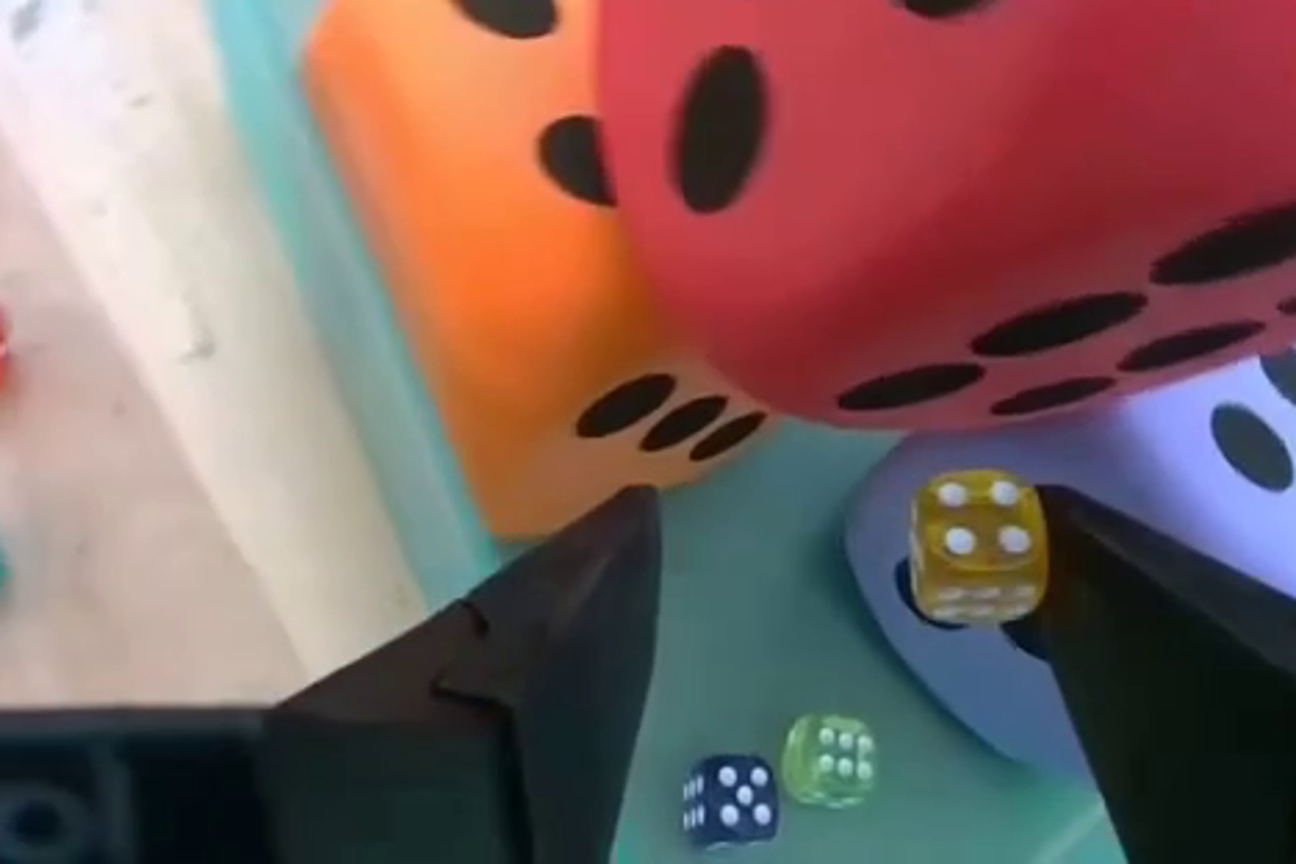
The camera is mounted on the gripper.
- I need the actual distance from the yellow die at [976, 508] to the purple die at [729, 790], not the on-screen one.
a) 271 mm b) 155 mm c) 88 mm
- c
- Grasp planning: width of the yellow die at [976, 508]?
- 14 mm
